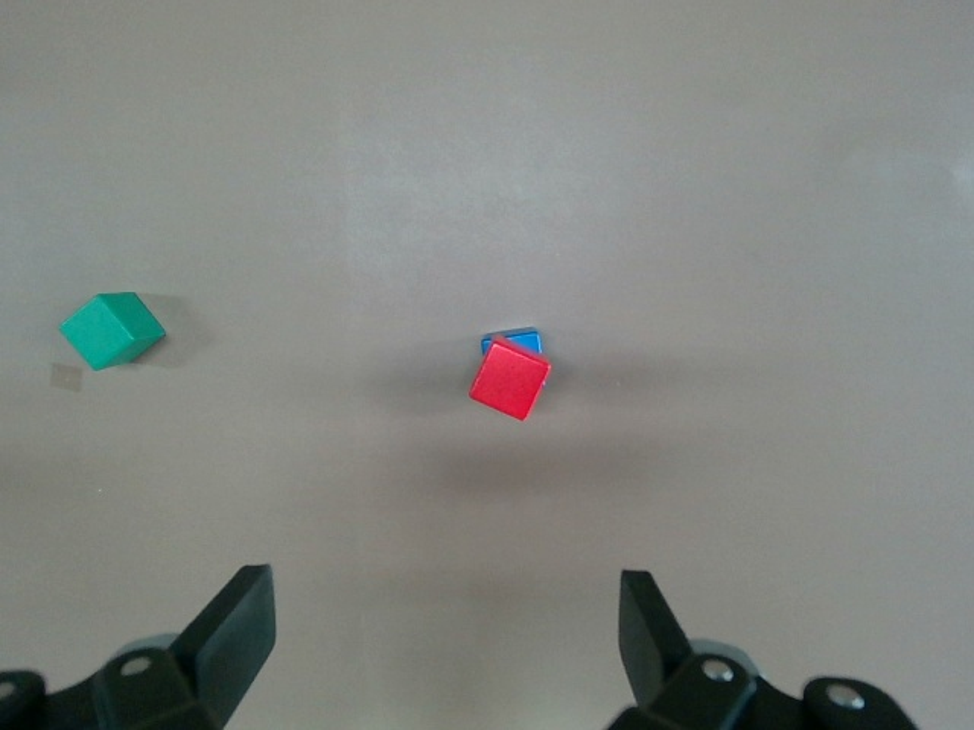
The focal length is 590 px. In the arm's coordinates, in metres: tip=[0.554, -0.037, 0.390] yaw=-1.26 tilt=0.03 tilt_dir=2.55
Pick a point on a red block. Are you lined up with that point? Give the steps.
Red block: pixel (509, 379)
Where the gripper would land: (482, 393)
Gap right in the image ≈ 0.020 m
Gap up in the image ≈ 0.011 m
Image right, in the arm's axes = (cos(yaw), sin(yaw)) = (cos(-1.26), sin(-1.26)) = (0.306, -0.952)
Image up, in the arm's axes = (-sin(yaw), cos(yaw)) = (0.952, 0.306)
Move = gap right · image right + gap up · image up = 0.020 · (0.306, -0.952) + 0.011 · (0.952, 0.306) = (0.017, -0.016) m
Target = tip + move = (0.554, -0.037) + (0.017, -0.016) = (0.571, -0.053) m
Length of the move = √(0.017² + (-0.016)²) = 0.023 m
Lined up (within 0.02 m)? 0.023 ≥ 0.02, so no
